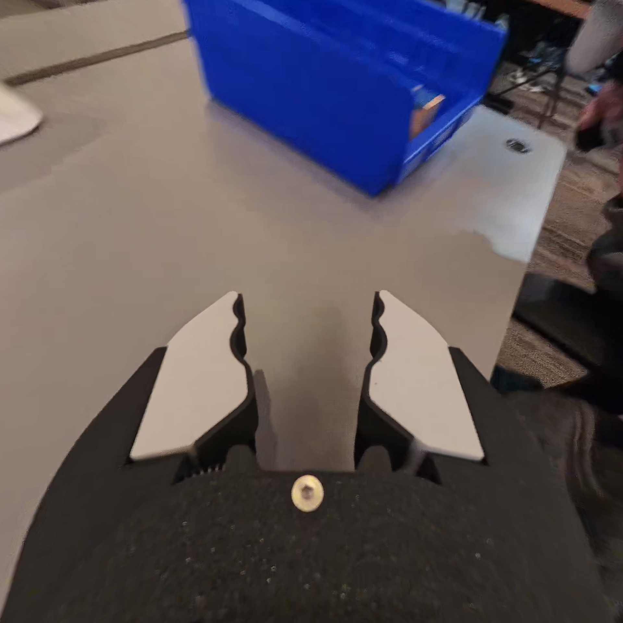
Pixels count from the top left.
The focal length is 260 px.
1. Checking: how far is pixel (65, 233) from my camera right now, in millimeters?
I'd say 216 millimeters.
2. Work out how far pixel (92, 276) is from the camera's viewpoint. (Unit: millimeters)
The camera is 201 millimeters from pixel (92, 276).
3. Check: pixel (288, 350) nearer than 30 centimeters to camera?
yes
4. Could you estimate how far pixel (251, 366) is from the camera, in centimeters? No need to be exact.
18 centimeters or so.
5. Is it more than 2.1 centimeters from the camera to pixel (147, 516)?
yes
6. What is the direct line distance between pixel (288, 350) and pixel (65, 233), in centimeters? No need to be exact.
I'd say 21 centimeters.
